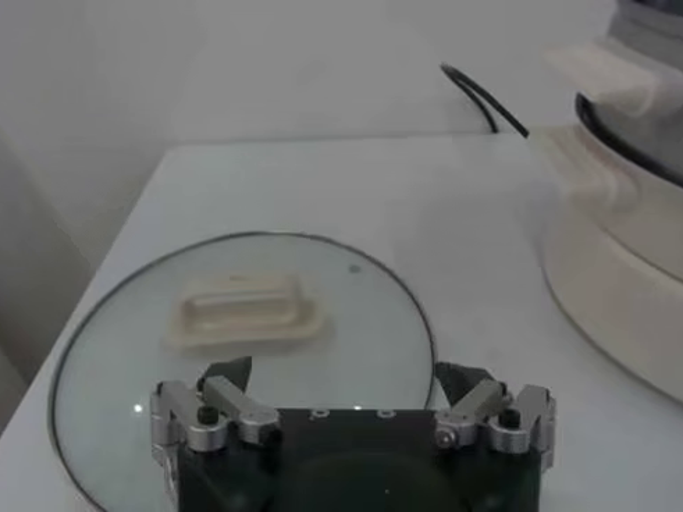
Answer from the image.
farther from camera: the point at column 493, row 482 or the point at column 557, row 144?
The point at column 557, row 144.
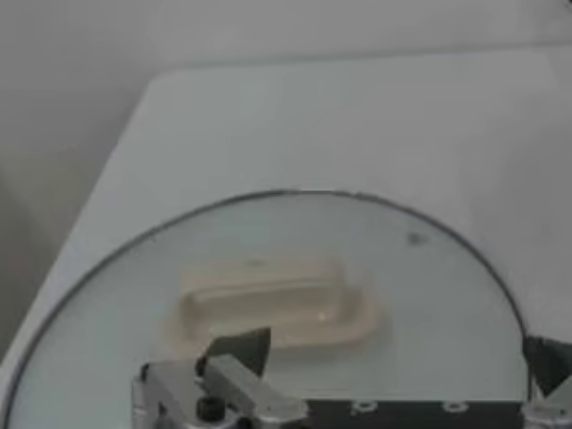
farther from camera: the point at column 494, row 124 or the point at column 12, row 288?
The point at column 12, row 288.
